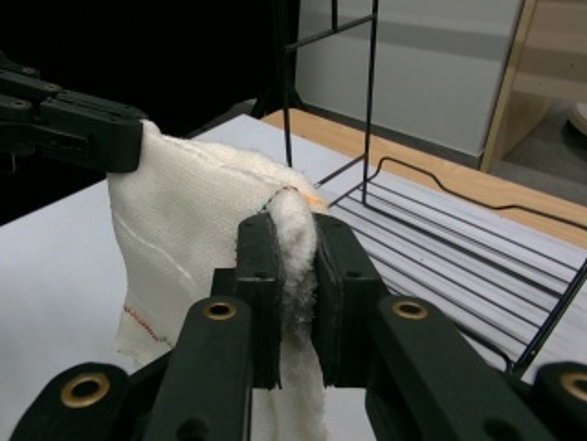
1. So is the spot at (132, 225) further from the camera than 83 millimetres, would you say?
Yes.
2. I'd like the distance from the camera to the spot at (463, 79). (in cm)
Looks like 141.2 centimetres.
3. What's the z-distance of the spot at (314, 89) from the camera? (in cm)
Its depth is about 185.6 centimetres.
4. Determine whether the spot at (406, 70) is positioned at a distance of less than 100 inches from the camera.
Yes.
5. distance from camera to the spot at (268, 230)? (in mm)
96 millimetres from the camera.
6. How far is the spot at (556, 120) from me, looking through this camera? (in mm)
Somewhere near 1822 millimetres.
